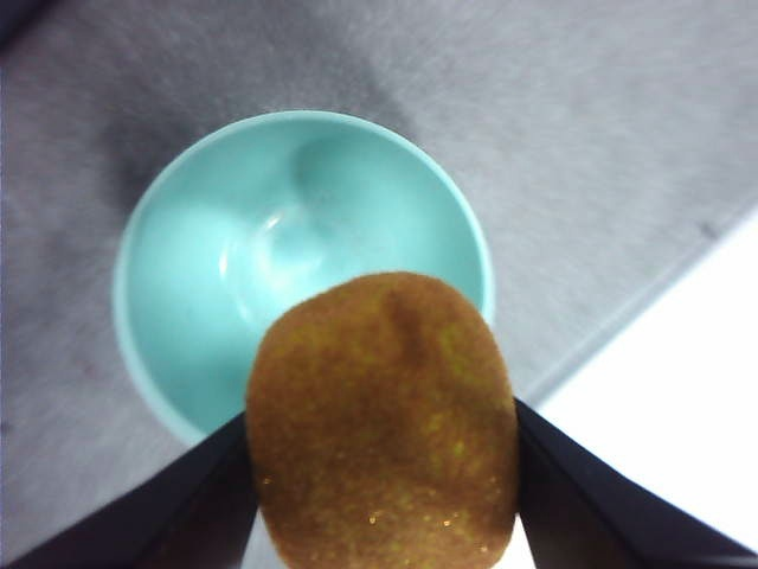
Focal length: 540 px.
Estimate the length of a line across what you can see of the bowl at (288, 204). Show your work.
True size ≈ 12.3 cm
Opposite edges: (115, 323), (453, 184)
Apparent size = √((453 − 115)² + (323 − 184)²) = 365 px
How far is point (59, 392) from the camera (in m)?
0.226
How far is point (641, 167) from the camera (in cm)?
23.9
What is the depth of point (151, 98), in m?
0.209
